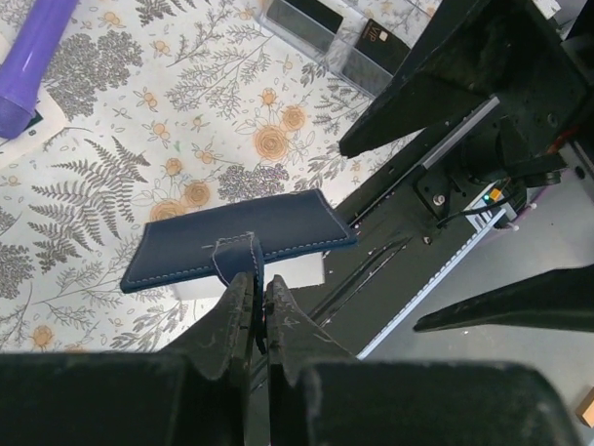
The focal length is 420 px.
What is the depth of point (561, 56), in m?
0.151
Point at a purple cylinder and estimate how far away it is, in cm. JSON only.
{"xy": [6, 103], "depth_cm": 38.1}
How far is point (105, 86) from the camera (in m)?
0.449
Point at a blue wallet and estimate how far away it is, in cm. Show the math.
Location: (282, 231)
Edges: (131, 264), (342, 221)
Apparent size = √((342 − 131)² + (264 − 221)²) = 215 px
True size ≈ 10.1 cm
Distance from the camera = focal length × true size / apparent size = 420 × 10.1 / 215 = 19.7 cm
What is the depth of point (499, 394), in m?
0.032
